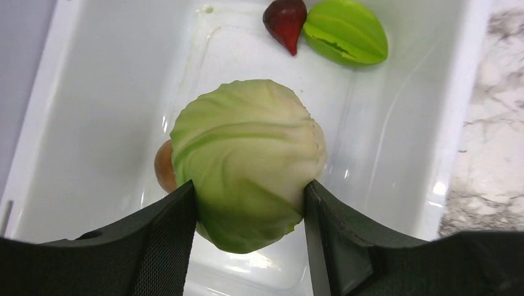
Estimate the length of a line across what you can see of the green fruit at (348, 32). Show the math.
Physical size ≈ 9.5 cm
Edge pixels: (307, 16), (388, 49)
Apparent size = √((388 - 307)² + (49 - 16)²) = 87 px
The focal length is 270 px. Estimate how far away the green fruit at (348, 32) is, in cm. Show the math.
Distance = focal length × physical size / apparent size = 270 × 9.5 / 87 = 29.5 cm
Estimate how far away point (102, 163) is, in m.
0.28
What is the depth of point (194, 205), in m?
0.13
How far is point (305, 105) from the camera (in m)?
0.33
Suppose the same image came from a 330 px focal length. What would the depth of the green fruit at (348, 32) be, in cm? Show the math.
Distance = focal length × physical size / apparent size = 330 × 9.5 / 87 = 36.0 cm
